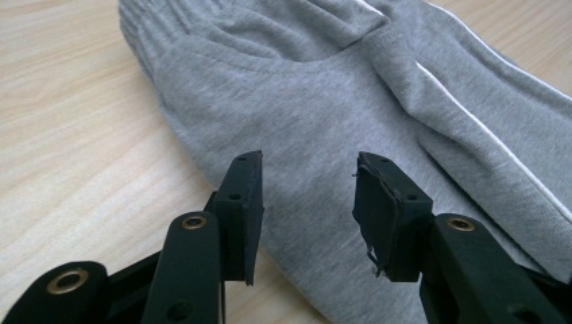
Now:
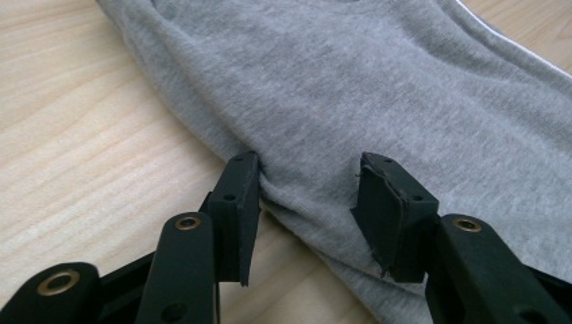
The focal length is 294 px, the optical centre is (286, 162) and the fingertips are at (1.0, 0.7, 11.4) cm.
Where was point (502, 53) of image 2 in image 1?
[516, 82]
